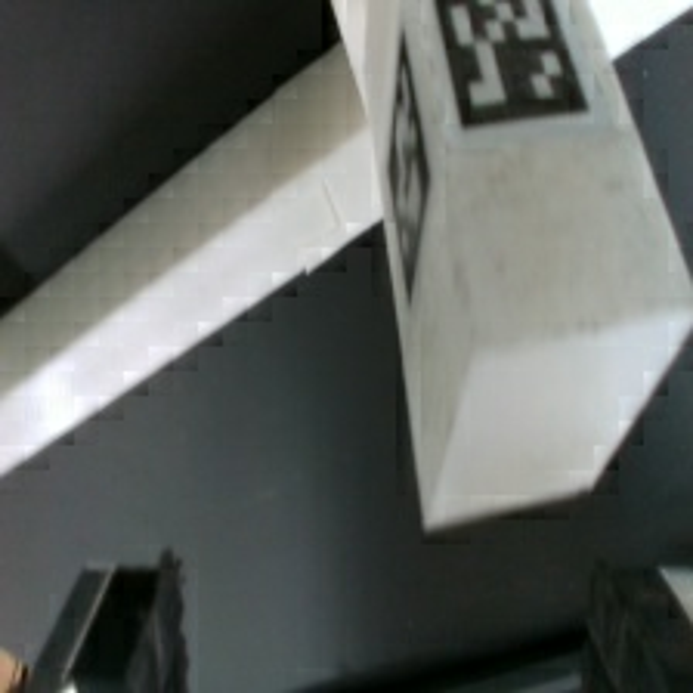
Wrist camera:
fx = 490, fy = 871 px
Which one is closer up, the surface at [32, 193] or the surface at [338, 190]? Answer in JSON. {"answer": "surface at [338, 190]"}
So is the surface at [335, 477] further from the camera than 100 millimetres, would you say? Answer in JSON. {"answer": true}
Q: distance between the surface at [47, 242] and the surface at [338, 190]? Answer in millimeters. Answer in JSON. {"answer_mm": 124}
